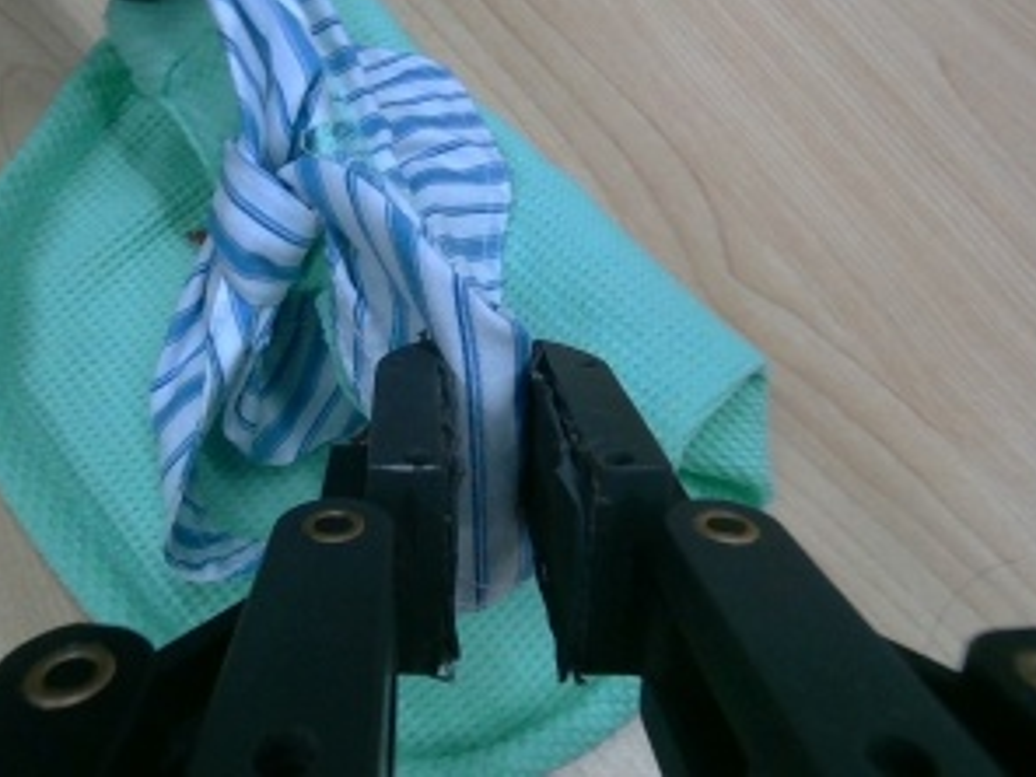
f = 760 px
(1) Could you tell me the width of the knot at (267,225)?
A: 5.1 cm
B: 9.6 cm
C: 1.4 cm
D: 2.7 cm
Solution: C
